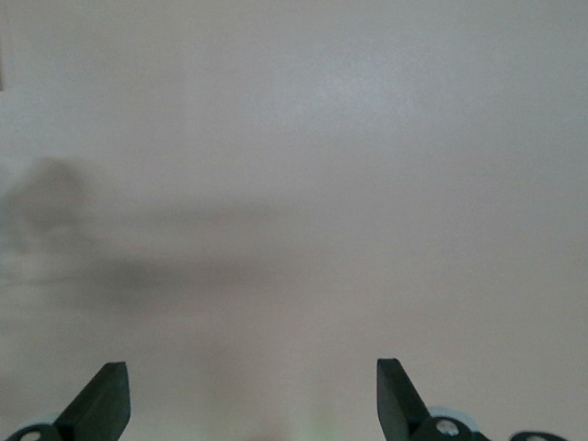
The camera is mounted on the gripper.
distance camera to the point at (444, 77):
60.1 cm
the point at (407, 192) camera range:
63.4 cm
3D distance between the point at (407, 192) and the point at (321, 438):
43.7 cm
